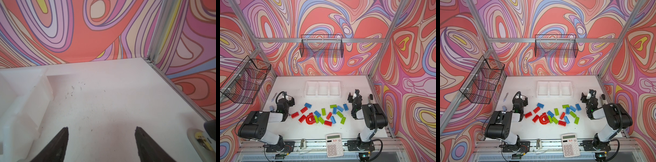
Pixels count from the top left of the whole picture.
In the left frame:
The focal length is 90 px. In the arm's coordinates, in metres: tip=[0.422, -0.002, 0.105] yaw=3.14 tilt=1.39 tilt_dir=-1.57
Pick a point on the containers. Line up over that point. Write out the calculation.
Containers: pixel (18, 98)
Spot straight below the gripper: (101, 161)
Error right in the picture ≈ -0.228 m
Error up in the picture ≈ 0.131 m
Picture right, in the arm's axes = (cos(yaw), sin(yaw)) = (cos(3.14), sin(3.14)) = (-1.000, 0.002)
Picture up, in the arm's axes = (-sin(yaw), cos(yaw)) = (-0.002, -1.000)
Move = error right × picture right + error up × picture up = -0.228 × (-1.000, 0.002) + 0.131 × (-0.002, -1.000) = (0.228, -0.131) m
Target = tip + move = (0.422, -0.002) + (0.228, -0.131) = (0.650, -0.133) m
Length of the move = √(0.228² + (-0.131)²) = 0.263 m
Lined up before moving (within 0.02 m)? 0.263 ≥ 0.02, so no
